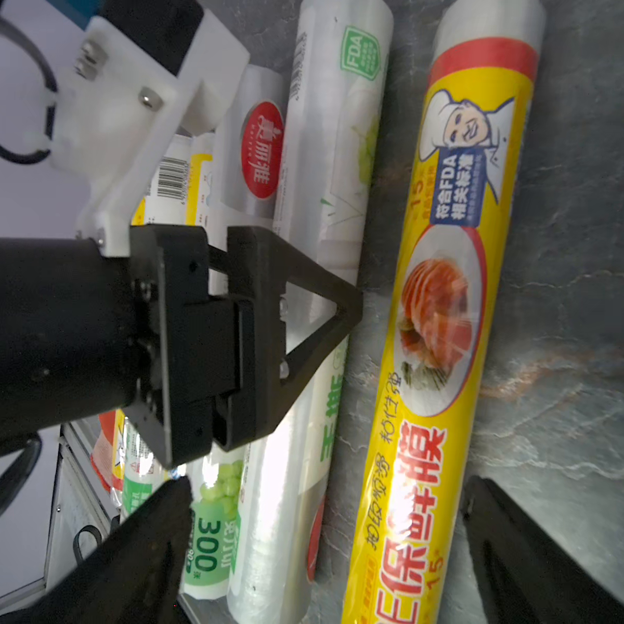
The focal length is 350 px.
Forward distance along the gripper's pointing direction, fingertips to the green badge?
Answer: About 0.13 meters.
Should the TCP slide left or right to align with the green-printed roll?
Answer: Left.
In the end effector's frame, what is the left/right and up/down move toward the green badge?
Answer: Right 0.02 meters, up 0.11 meters.
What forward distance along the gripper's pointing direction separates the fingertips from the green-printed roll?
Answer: About 0.07 meters.
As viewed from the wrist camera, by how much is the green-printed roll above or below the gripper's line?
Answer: Down 0.13 meters.
